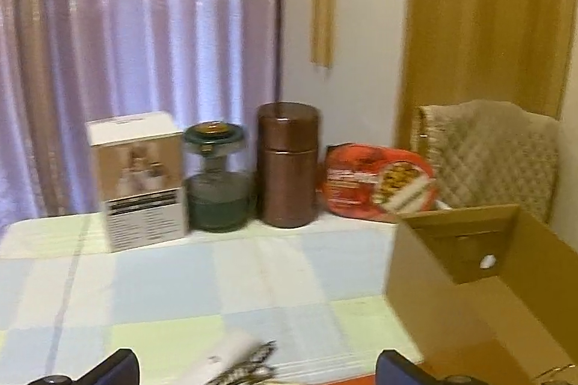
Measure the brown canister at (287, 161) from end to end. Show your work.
Actual span ≈ 21.3 cm
Edge pixels: (287, 227), (288, 102)
Span in pixels = √((288 − 287)² + (227 − 102)²) = 125 px
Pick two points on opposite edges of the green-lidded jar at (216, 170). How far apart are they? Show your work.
Actual span ≈ 18.2 cm
Edge pixels: (211, 121), (223, 231)
Span in pixels = √((223 − 211)² + (231 − 121)²) = 111 px
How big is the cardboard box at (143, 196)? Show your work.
Actual span ≈ 20.7 cm
Edge pixels: (132, 116), (150, 243)
Span in pixels = √((150 − 132)² + (243 − 116)²) = 128 px
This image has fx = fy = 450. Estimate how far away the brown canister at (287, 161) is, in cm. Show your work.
Depth = focal length × actual span ÷ span in pixels = 450 × 21.3 ÷ 125 = 76.7 cm
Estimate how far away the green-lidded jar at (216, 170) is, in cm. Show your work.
Depth = focal length × actual span ÷ span in pixels = 450 × 18.2 ÷ 111 = 73.8 cm
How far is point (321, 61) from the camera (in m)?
1.12
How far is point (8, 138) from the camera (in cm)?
140.8
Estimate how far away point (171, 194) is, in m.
0.69
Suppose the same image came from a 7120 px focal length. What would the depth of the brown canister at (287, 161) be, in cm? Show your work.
Depth = focal length × actual span ÷ span in pixels = 7120 × 21.3 ÷ 125 = 1213.2 cm
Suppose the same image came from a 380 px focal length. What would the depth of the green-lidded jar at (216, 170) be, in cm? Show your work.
Depth = focal length × actual span ÷ span in pixels = 380 × 18.2 ÷ 111 = 62.3 cm
